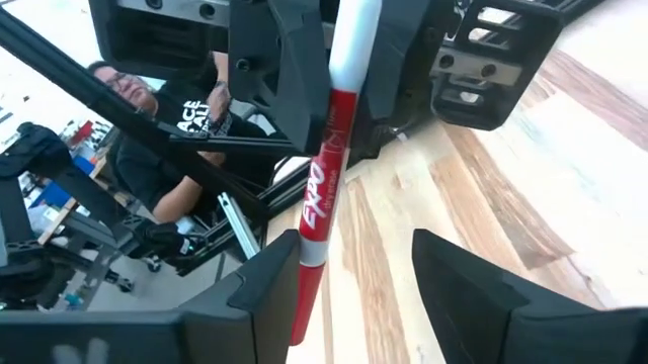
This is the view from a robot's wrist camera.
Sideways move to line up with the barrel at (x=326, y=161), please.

left 1.0 centimetres

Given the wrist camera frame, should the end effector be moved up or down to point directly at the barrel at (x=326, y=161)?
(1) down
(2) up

(2) up

